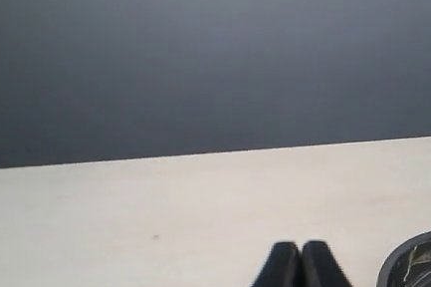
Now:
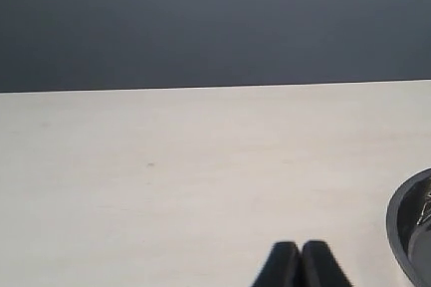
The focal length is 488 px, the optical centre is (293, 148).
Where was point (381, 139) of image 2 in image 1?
[372, 201]
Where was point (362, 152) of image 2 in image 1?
[355, 217]
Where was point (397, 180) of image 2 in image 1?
[387, 248]
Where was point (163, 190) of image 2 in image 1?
[170, 265]
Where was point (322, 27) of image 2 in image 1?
[313, 85]
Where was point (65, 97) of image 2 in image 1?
[73, 171]
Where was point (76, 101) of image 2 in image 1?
[84, 175]
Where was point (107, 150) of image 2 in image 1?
[116, 226]
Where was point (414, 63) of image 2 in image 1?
[403, 114]
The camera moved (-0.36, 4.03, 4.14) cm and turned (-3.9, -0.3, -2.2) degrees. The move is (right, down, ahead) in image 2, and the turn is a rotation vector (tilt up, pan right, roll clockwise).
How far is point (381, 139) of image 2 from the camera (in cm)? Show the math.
Match in image 1: (372, 201)
Lens distortion: small
With the camera's turn undone = (372, 201) rotated by (3.9, 0.3, 2.2) degrees = (373, 171)
Shift in y = 171 − 139 = 32 px
Pixels from centre = 171 − 148 = 23 px
Depth = (focal length × move down − pixels from centre × move ahead) / shift = (488 × 4.03 − 23 × 4.14) / 32 = (1966.64 − 95.22) / 32 = 1871.42 / 32 = 58.5 cm
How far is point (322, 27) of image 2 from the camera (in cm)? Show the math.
Match in image 1: (313, 85)
Lens distortion: small
With the camera's turn undone = (313, 85) rotated by (3.9, 0.3, 2.2) degrees = (319, 52)
Shift in y = 52 − 27 = 25 px
Pixels from centre = 52 − 148 = -96 px
Depth = (focal length × move down − pixels from centre × move ahead) / shift = (488 × 4.03 − (-96) × 4.14) / 25 = (1966.64 − (-397.44)) / 25 = 2364.08 / 25 = 94.6 cm
